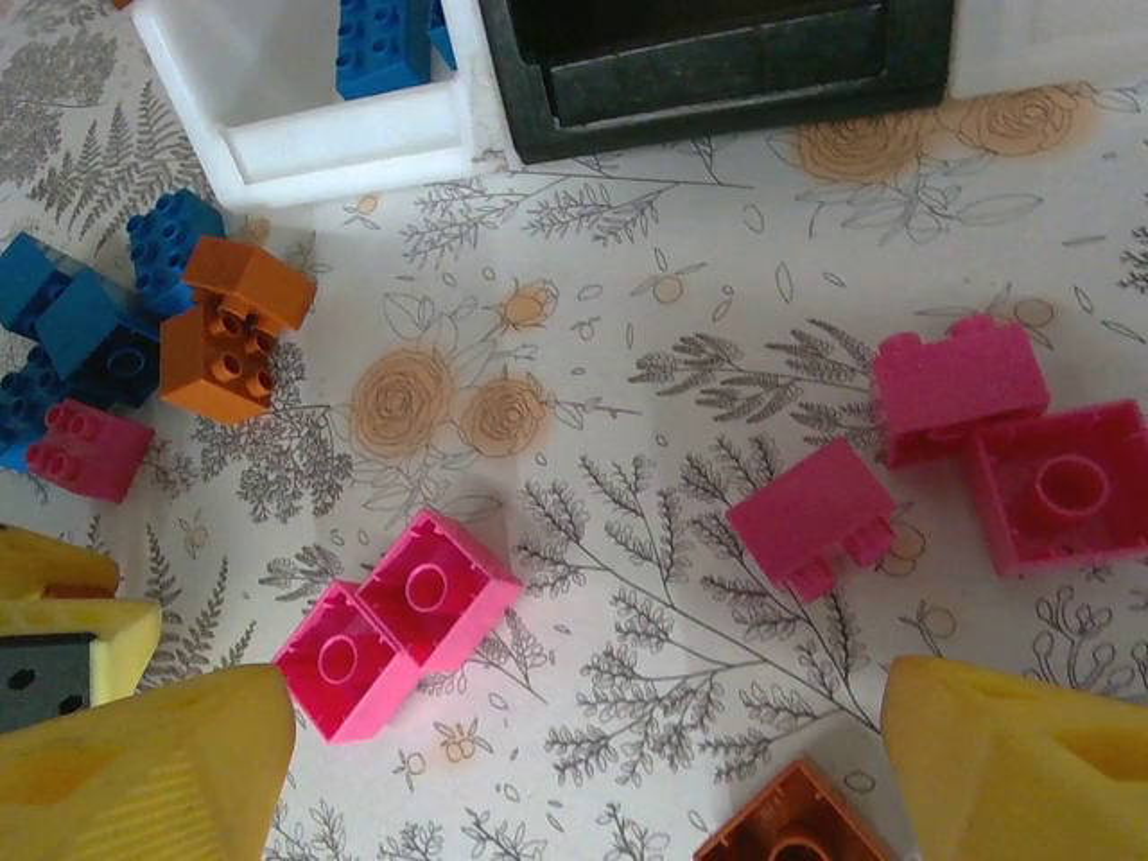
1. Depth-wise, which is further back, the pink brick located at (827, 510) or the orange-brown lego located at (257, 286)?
the orange-brown lego
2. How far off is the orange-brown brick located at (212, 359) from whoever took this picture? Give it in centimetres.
23.8 centimetres
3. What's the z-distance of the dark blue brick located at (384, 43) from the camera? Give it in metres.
0.264 metres
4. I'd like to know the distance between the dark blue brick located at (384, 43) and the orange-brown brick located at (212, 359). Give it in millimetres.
136 millimetres
